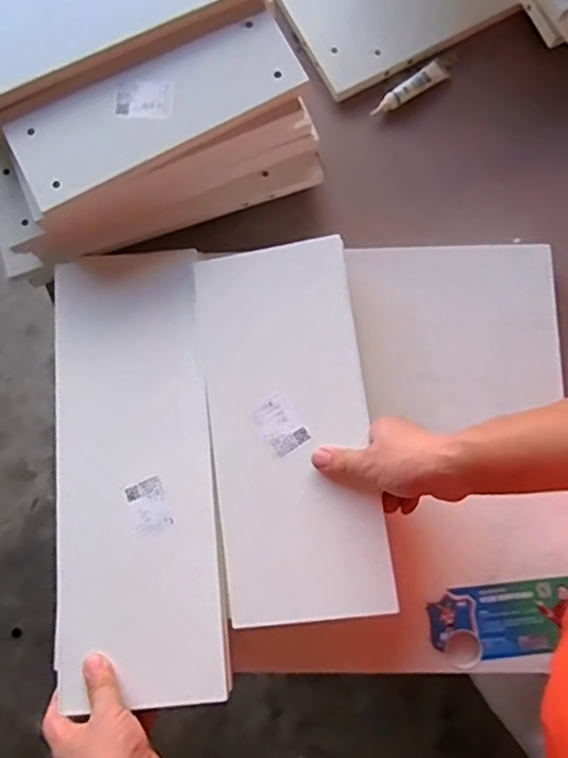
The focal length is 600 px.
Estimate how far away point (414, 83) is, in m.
0.752
